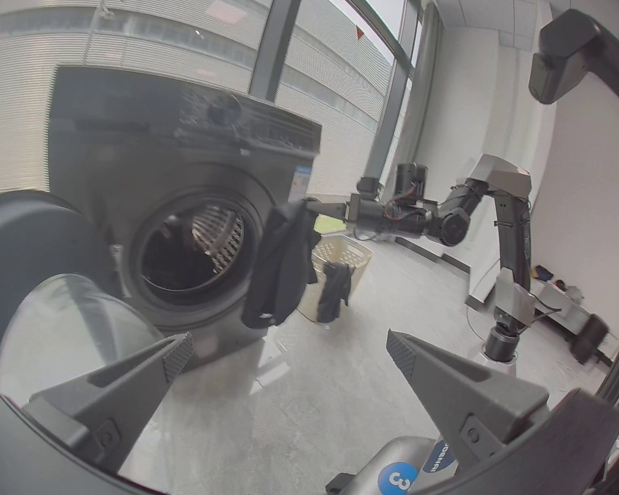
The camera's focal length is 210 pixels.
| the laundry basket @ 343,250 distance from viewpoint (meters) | 1.26 |
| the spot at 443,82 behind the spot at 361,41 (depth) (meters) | 0.56 |
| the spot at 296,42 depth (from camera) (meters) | 0.88 |
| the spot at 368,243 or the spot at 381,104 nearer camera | spot at 381,104 |
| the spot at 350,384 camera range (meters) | 0.77 |
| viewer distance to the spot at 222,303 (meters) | 0.57 |
